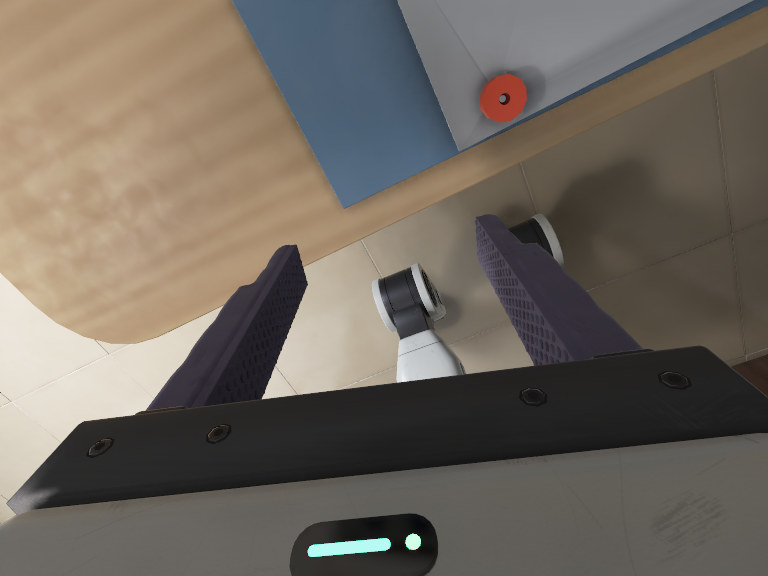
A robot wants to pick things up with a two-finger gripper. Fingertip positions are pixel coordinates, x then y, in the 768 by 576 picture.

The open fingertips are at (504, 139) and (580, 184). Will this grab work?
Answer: No

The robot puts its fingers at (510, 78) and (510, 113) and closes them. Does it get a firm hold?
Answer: No

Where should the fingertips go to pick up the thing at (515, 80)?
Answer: [[491, 138], [508, 53]]

